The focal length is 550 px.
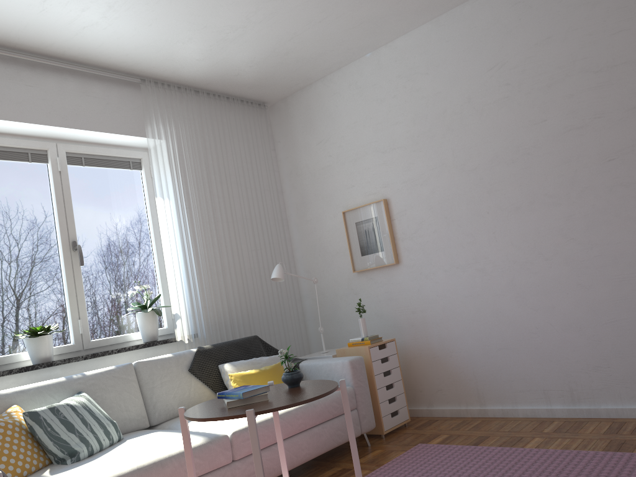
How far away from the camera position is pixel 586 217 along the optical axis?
3.43 m

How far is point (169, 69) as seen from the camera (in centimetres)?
412

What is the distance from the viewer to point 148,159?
4383 millimetres

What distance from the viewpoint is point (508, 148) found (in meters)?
3.74

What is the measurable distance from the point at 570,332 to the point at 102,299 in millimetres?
3180

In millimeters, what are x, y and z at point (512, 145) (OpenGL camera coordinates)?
(1312, 697, -3723)

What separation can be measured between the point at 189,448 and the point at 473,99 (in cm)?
298

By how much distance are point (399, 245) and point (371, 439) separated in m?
1.47

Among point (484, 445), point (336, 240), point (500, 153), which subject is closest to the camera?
point (484, 445)

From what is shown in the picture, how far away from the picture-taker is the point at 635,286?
327 centimetres

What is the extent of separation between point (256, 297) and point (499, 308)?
1916 mm

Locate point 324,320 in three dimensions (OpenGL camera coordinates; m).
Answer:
(0.06, -0.64, -4.88)

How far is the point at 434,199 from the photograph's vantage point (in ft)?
13.5

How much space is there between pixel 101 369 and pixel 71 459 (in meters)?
0.73

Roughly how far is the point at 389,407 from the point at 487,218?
1505 millimetres

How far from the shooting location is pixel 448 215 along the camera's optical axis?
4052mm

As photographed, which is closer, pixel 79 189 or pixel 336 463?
pixel 336 463

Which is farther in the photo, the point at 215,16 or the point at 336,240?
the point at 336,240

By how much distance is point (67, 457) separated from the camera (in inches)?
103

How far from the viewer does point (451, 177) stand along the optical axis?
4.02m

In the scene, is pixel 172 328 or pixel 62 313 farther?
pixel 172 328

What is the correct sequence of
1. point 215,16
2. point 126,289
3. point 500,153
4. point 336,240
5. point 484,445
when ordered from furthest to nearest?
point 336,240 > point 126,289 > point 500,153 > point 215,16 > point 484,445

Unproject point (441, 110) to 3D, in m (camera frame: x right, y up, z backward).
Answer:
(0.91, 1.01, -4.06)
